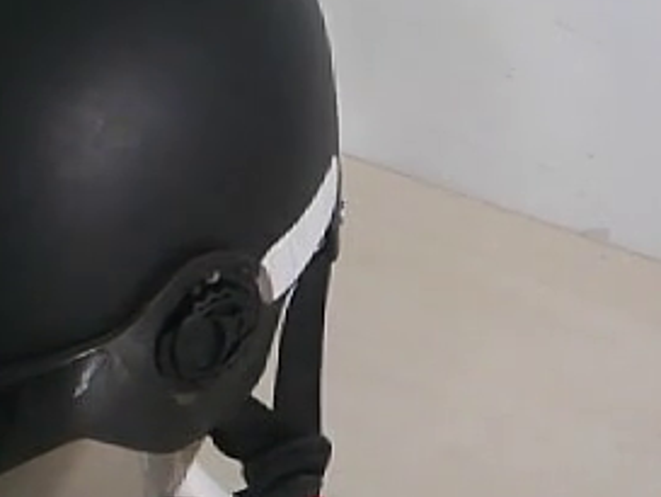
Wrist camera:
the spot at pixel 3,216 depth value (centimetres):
29.8
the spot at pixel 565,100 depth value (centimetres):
77.2
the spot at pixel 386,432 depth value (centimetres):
69.6
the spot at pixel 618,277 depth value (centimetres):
79.8
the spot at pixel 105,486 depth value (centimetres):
34.4
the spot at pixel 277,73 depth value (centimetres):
35.5
